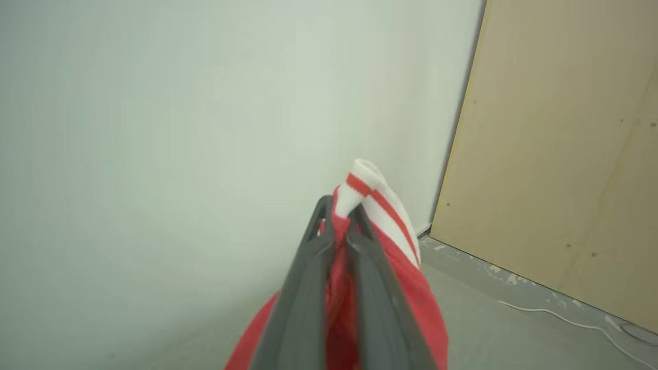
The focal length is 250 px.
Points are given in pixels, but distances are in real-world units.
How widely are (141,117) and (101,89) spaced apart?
0.052 meters

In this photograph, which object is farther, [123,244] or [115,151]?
[123,244]

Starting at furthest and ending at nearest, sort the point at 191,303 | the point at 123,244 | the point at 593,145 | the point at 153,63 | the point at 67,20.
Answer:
the point at 593,145, the point at 191,303, the point at 123,244, the point at 153,63, the point at 67,20

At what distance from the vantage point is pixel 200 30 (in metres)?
0.345

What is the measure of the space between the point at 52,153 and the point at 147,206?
127mm

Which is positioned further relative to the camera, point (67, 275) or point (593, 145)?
point (593, 145)

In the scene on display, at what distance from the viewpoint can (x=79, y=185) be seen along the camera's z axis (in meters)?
0.320

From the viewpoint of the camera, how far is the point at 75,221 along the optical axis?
1.077 ft

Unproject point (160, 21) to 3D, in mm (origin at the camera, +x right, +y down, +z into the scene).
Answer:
(-219, -229, 312)

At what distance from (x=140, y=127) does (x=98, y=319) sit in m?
0.314

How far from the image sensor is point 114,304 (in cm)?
39.0

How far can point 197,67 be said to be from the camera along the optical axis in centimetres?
35.7

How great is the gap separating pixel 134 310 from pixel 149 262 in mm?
91

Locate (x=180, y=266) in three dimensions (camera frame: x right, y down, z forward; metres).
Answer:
(-0.270, 0.127, 0.446)

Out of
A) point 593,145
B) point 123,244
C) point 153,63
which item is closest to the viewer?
point 153,63

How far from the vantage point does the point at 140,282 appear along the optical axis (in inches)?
16.10

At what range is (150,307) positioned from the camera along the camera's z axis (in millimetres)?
433

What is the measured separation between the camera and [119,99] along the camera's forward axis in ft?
1.018

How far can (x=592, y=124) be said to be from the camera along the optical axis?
77.4cm

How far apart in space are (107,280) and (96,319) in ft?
0.222

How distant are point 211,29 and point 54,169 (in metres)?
0.280

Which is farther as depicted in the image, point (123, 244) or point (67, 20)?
point (123, 244)

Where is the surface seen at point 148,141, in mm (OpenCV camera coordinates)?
(-258, -79, 349)
